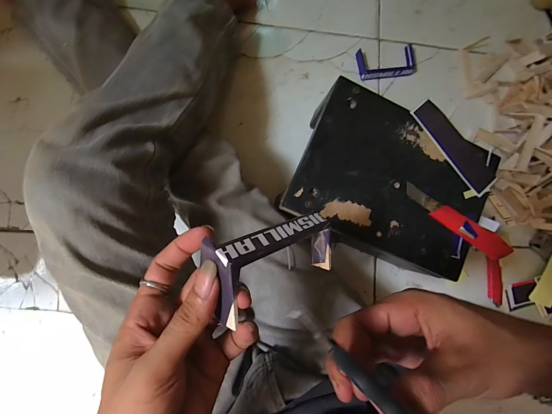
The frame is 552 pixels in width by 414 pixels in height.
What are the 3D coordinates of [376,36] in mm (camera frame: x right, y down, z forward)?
(197, -333, 555)

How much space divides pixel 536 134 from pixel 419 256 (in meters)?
0.358

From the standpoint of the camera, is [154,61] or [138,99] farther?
[154,61]

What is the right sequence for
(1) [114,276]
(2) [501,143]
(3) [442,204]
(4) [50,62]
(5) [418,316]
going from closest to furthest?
(5) [418,316]
(1) [114,276]
(3) [442,204]
(4) [50,62]
(2) [501,143]

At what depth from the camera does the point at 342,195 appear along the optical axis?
1.296 feet

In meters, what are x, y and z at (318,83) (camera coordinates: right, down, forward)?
(0.080, -0.232, 0.534)

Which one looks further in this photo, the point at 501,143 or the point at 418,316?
the point at 501,143

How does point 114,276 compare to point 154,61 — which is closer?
point 114,276

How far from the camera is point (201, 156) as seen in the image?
1.254 feet

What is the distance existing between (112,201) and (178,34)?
0.820 ft

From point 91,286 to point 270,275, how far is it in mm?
199

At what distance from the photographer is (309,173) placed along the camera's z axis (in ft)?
1.275

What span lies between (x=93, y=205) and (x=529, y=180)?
0.689 m

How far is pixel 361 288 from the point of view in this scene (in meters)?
0.526

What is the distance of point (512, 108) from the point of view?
53.9cm

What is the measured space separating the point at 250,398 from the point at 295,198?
0.242m

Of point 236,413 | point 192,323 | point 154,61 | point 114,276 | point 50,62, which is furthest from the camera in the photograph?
point 50,62

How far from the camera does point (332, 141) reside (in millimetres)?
396

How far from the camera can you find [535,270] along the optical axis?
0.567 m

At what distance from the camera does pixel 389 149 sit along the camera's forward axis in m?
0.404

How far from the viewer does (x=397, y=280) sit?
53.4 centimetres

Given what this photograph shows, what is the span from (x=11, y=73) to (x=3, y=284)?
13.47 inches

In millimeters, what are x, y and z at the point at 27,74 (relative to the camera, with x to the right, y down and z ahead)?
(-410, -219, 470)
